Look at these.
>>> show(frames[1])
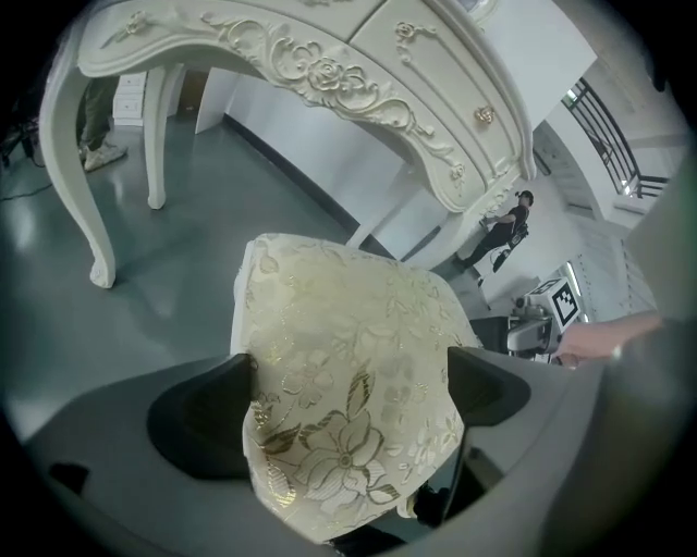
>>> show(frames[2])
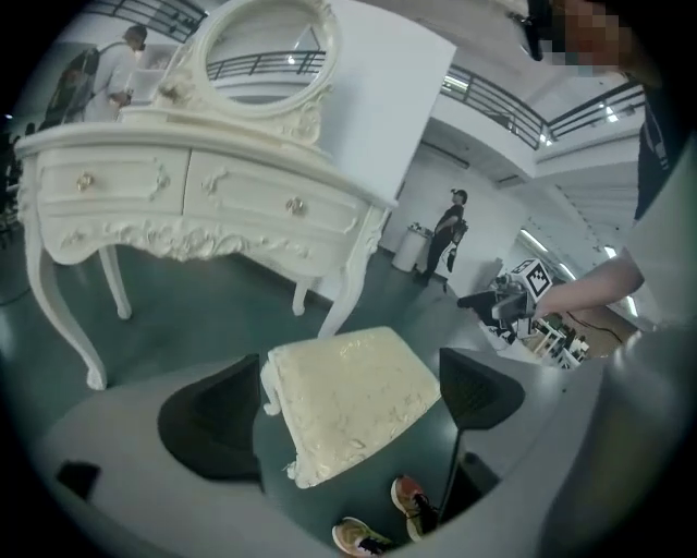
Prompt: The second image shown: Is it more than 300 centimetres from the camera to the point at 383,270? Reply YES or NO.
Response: NO

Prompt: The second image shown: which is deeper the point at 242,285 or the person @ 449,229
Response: person @ 449,229

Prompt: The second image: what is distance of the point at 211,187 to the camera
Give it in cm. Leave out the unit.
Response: 21.9

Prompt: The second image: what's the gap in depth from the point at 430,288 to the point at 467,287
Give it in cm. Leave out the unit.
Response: 93.7

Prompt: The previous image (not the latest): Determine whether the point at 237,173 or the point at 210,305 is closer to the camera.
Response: point at 210,305

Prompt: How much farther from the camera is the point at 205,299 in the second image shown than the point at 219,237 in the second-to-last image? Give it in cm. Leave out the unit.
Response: 22.8

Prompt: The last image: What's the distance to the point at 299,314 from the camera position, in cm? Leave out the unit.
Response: 98.2

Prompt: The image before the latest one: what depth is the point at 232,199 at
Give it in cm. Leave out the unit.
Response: 68.9

